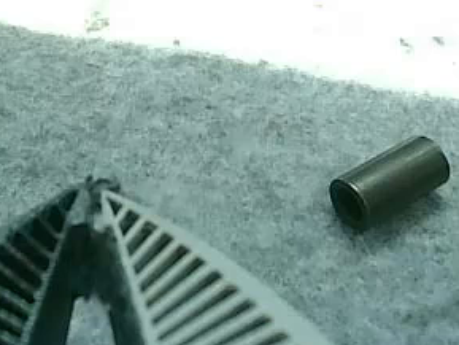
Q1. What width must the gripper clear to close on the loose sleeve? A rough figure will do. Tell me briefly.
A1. Looks like 2 centimeters.

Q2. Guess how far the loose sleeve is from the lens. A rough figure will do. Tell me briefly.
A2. Its depth is about 22 centimeters.

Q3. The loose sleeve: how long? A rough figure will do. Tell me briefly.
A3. Somewhere around 4 centimeters.

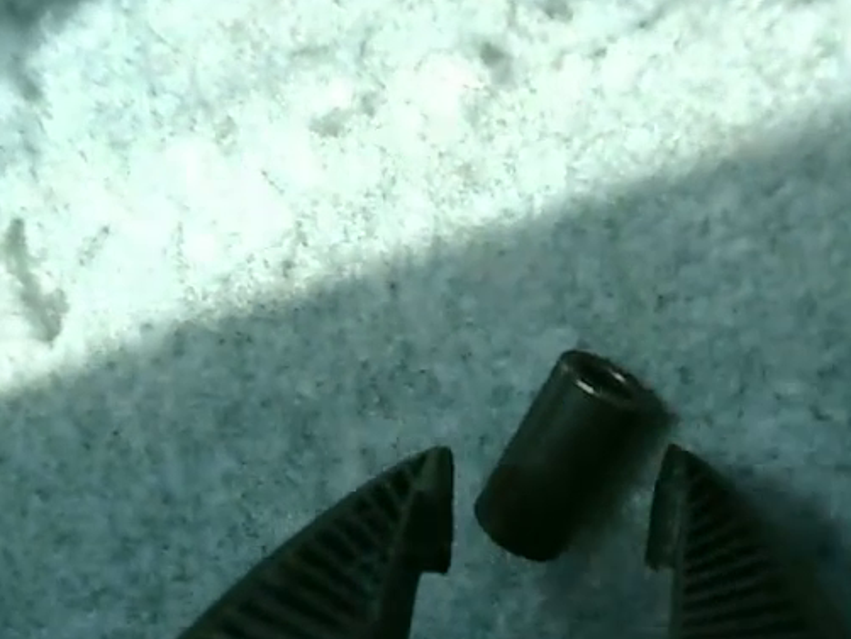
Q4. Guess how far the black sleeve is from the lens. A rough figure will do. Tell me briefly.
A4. Its depth is about 12 centimeters.

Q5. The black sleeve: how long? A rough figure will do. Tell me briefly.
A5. Somewhere around 4 centimeters.

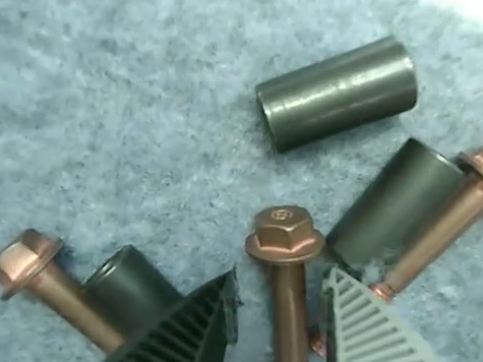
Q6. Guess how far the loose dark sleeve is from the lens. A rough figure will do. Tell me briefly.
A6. Its depth is about 11 centimeters.

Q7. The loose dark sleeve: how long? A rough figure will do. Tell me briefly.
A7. Somewhere around 4 centimeters.

